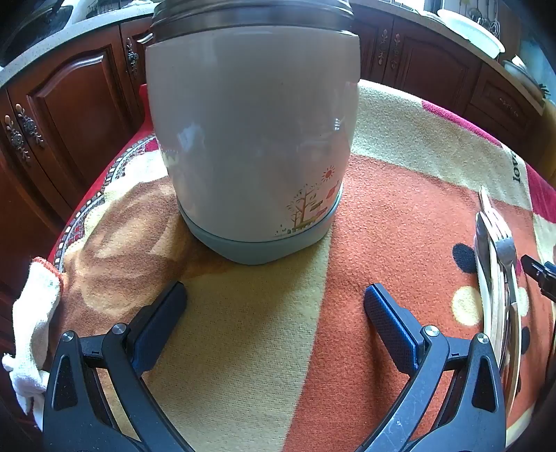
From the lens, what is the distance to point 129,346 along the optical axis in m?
0.059

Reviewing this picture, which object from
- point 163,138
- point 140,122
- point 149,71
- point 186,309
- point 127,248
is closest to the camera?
point 149,71

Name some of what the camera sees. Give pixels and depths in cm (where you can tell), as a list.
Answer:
- fork [504,243]
- canister [250,139]: 6.4 cm

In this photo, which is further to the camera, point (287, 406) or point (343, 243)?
point (343, 243)

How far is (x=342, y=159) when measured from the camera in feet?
0.290

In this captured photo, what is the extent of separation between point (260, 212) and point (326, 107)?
50mm

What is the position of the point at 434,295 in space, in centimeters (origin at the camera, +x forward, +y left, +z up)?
(10.6, -10.4, -4.4)

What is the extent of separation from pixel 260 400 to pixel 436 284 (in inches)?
5.07

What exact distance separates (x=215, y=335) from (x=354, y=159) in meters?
0.172

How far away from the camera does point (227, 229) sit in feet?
0.325

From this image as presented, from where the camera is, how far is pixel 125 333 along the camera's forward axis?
2.47 inches

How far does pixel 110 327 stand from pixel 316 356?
0.399 feet

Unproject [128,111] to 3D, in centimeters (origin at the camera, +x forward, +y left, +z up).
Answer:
(51.5, 49.2, 38.9)

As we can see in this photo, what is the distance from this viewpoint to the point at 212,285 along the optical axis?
0.113 m

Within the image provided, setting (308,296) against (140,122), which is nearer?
(308,296)

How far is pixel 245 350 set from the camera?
93 millimetres

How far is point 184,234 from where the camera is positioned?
13.2 centimetres

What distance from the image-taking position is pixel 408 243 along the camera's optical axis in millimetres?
129
